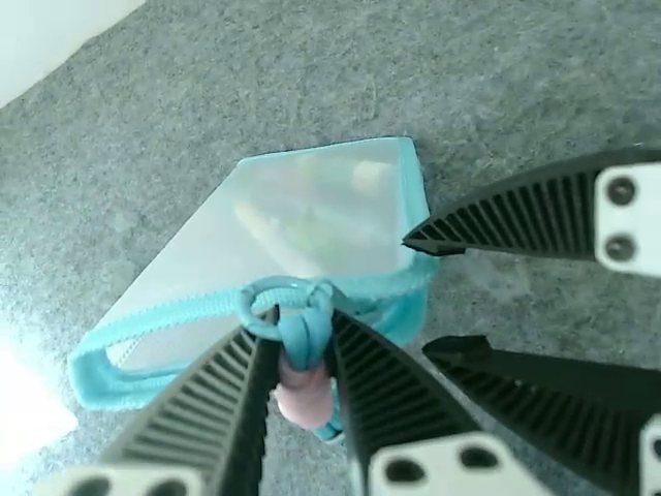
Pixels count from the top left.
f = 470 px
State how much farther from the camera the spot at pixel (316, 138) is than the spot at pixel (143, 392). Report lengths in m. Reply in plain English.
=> Approximately 0.149 m.
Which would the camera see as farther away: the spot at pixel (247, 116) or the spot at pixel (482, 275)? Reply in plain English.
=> Looks like the spot at pixel (247, 116).
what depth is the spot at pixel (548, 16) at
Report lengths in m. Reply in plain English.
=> The depth is 0.289 m.
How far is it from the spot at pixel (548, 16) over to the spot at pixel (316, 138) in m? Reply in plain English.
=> approx 0.163 m
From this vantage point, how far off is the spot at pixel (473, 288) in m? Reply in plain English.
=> About 0.271 m.
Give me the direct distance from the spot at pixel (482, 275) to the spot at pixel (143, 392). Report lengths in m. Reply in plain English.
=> I'd say 0.190 m.
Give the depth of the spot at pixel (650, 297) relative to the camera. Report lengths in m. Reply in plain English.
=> It's roughly 0.245 m from the lens.
